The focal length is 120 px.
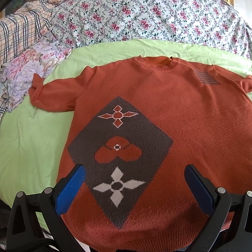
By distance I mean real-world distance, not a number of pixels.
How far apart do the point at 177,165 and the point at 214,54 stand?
2.184 ft

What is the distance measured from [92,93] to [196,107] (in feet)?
0.86

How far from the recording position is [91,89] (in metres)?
0.31

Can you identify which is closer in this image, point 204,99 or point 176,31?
point 204,99

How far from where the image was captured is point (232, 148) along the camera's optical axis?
0.522 ft

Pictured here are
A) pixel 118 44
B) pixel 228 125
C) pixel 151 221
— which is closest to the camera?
pixel 151 221

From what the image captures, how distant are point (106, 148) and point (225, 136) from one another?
0.760 ft

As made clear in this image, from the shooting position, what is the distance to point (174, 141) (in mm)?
189

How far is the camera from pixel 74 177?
8.7cm

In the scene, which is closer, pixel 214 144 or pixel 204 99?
pixel 214 144

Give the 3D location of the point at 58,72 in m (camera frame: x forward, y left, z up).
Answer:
(0.455, 0.318, 0.248)

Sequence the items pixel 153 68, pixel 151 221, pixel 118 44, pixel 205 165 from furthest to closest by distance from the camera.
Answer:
pixel 118 44
pixel 153 68
pixel 205 165
pixel 151 221

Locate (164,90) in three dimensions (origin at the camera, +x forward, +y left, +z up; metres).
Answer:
(0.291, -0.099, 0.094)

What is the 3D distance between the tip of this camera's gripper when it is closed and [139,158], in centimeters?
4.9

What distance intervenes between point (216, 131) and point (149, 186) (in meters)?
0.17

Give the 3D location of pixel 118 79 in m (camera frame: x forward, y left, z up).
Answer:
(0.333, 0.023, 0.136)

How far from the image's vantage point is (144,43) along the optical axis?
0.48 m

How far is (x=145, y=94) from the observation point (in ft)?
0.91

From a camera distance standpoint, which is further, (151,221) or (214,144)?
(214,144)

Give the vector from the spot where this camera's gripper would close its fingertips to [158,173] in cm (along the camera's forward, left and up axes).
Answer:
(2.6, -3.5, -2.8)

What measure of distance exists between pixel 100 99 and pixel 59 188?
0.777ft

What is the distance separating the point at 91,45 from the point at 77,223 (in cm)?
73.4

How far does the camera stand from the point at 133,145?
0.633 ft

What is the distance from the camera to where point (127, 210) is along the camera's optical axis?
0.12 m

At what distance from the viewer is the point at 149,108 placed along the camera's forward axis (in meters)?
0.25

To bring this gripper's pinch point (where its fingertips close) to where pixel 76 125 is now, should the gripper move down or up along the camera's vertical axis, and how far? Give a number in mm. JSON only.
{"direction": "up", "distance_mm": 42}

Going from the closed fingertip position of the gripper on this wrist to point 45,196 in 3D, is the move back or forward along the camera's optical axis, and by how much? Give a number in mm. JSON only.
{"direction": "back", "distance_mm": 72}
